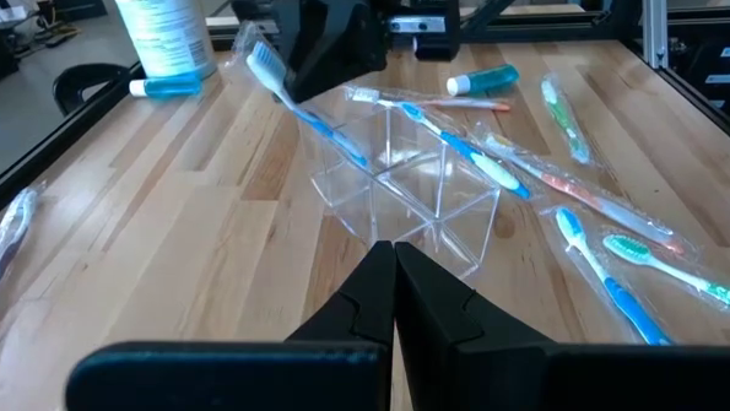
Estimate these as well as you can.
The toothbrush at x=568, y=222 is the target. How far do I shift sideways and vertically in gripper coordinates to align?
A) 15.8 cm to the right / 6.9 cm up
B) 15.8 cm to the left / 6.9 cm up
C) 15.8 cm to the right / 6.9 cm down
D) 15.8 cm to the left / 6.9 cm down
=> C) 15.8 cm to the right / 6.9 cm down
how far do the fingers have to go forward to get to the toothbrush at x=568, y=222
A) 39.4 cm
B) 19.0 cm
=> B) 19.0 cm
